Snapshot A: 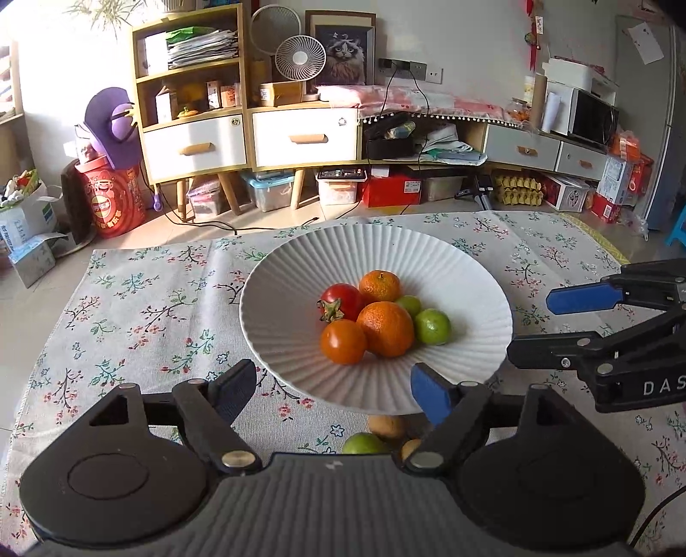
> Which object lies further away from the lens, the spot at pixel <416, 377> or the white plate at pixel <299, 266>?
The white plate at pixel <299, 266>
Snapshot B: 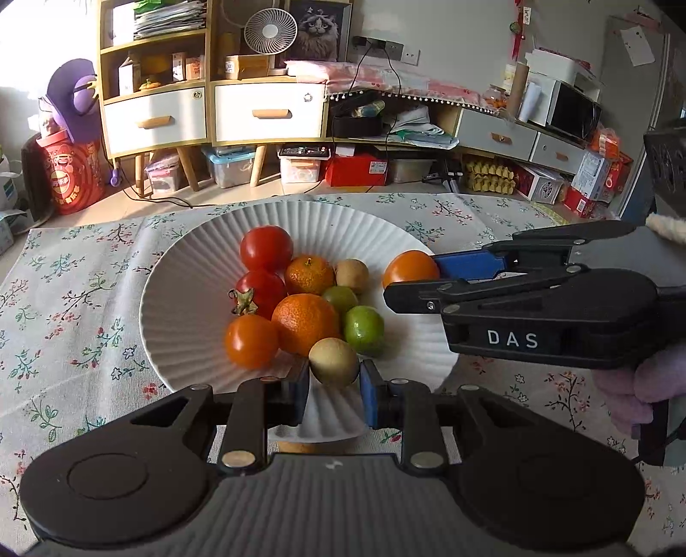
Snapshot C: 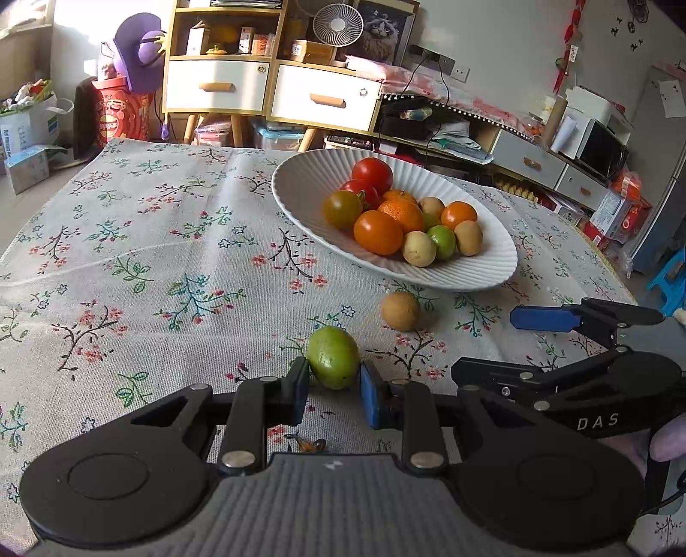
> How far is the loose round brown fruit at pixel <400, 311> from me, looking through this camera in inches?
7.5 in
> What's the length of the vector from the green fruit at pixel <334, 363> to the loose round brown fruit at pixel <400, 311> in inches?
2.6 in
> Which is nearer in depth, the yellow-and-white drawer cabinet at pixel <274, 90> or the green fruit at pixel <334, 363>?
The green fruit
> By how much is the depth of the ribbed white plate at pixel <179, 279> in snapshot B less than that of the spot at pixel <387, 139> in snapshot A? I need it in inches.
32.7 in
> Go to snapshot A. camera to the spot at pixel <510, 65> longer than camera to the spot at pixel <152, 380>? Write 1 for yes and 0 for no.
1
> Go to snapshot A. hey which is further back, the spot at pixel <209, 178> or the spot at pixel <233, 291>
The spot at pixel <209, 178>
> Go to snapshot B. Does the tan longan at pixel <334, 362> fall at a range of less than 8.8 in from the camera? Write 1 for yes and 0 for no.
1
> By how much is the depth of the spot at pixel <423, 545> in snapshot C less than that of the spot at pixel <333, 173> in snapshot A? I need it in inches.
42.8 in
